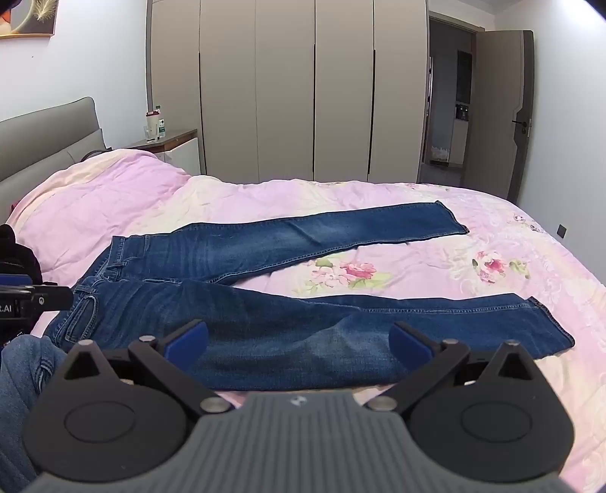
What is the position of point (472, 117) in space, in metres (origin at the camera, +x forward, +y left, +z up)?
(2.426, -1.914, 1.503)

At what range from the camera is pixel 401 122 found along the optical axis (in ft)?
6.352

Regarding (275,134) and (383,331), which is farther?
(275,134)

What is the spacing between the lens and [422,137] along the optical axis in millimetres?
1999

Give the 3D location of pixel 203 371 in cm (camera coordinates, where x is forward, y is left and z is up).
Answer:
(38.8, 14.2, -17.5)

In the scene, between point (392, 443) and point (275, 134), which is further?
point (275, 134)

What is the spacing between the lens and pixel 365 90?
1.834 m

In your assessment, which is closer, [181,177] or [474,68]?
[181,177]

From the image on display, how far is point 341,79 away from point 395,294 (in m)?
1.866

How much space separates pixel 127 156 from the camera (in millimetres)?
1031

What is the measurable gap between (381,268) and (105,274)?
0.628 metres

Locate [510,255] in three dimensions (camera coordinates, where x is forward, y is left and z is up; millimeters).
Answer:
(697, -650, 0)

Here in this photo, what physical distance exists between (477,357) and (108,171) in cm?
125.8

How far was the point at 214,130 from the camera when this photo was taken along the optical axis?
2018 millimetres

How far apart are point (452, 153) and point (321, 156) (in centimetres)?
349.2

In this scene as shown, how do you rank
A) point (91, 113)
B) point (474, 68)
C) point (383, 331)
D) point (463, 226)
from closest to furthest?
1. point (383, 331)
2. point (463, 226)
3. point (91, 113)
4. point (474, 68)

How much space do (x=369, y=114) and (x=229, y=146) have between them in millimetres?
1108

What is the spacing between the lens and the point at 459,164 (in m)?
4.272

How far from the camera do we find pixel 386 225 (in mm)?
788

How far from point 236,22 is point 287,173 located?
51.86 inches

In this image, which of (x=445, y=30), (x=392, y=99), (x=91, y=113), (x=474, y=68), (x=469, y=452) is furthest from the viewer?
(x=445, y=30)

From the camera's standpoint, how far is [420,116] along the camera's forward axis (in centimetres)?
190.0

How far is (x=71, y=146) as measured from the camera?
0.933 metres
